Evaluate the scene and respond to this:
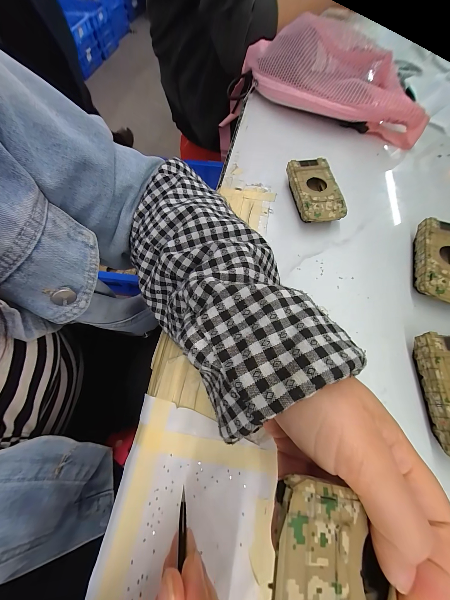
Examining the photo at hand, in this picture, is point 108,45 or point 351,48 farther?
point 108,45

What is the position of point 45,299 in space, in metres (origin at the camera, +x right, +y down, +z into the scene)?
(-0.137, 0.000, 0.166)

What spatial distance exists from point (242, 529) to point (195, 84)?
0.799 metres

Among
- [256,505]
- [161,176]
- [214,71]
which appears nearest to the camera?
[256,505]

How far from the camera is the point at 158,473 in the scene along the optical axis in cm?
16.6

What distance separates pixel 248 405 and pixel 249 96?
499 millimetres

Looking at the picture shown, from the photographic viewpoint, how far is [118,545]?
0.493 ft

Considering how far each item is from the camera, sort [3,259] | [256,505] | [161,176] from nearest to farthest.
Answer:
[3,259]
[256,505]
[161,176]

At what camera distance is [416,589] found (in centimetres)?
8.7

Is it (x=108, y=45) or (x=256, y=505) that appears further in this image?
(x=108, y=45)

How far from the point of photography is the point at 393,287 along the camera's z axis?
0.234 m

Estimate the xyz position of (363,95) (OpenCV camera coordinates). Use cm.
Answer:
(19.6, -29.0, 30.9)

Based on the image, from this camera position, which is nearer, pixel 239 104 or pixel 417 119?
pixel 417 119

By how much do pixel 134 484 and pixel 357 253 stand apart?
306mm

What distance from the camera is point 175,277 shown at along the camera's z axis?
0.165 m

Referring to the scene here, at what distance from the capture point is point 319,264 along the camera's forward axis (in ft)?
0.809

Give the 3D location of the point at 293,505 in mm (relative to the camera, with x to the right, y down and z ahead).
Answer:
(25, 74, 78)

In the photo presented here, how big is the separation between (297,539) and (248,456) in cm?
10.6

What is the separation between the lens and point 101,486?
0.307m

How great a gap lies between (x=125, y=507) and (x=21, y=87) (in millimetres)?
293

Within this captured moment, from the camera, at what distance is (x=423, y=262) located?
223 millimetres

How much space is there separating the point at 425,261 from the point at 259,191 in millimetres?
202

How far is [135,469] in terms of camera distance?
16.8cm
